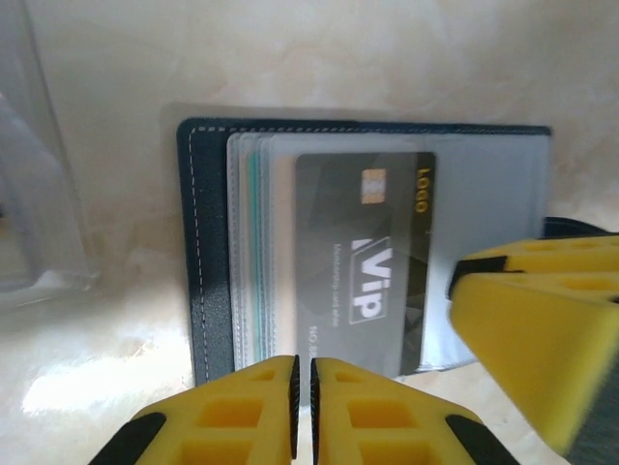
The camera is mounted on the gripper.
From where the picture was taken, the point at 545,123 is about 17.2 cm away.
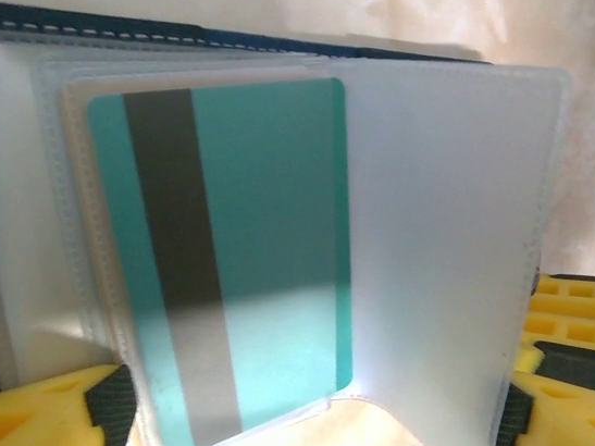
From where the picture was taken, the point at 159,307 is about 9.1 cm away.
